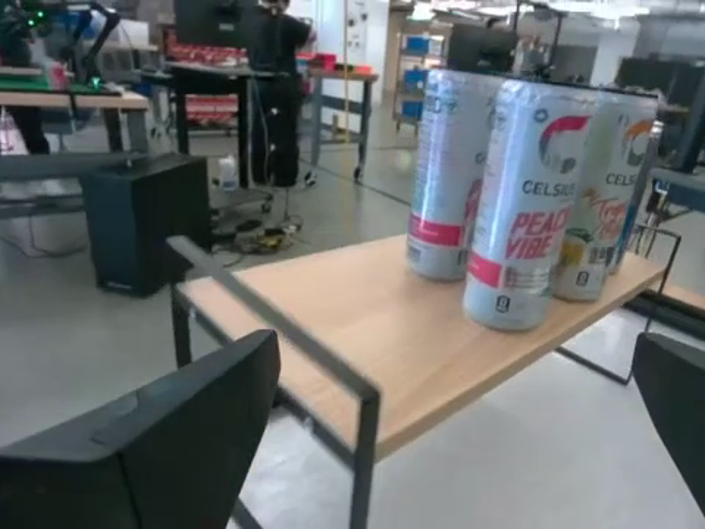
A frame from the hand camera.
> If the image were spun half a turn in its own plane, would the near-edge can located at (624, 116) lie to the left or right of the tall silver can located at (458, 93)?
left
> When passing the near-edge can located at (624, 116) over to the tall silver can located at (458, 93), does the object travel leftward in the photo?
yes
